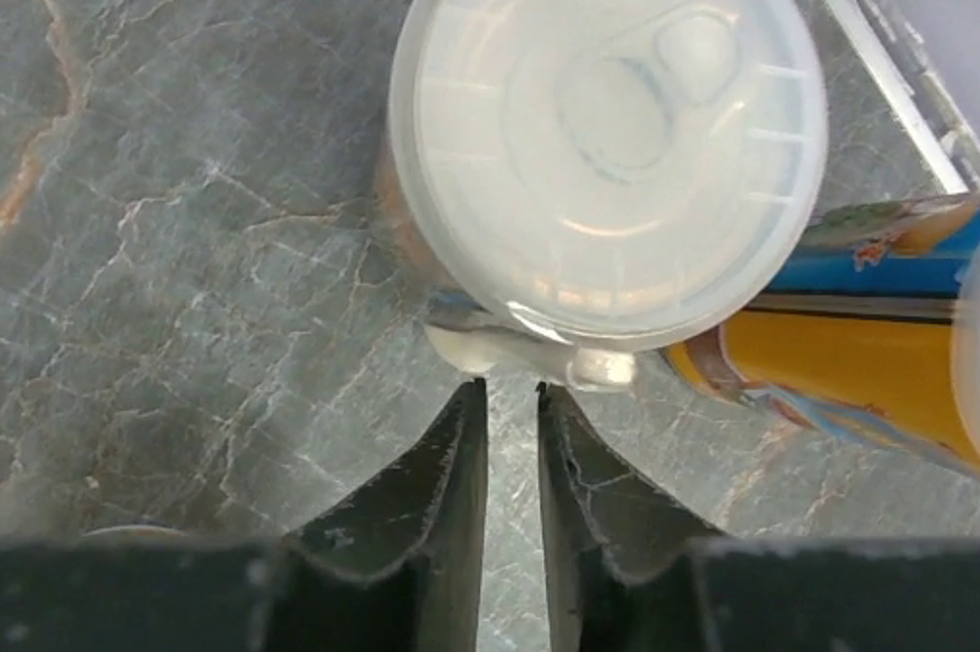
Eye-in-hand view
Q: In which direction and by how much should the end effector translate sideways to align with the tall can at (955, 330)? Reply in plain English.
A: Approximately 3.1 inches right.
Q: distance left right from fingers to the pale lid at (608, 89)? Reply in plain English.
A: Should be 0.6 inches right.
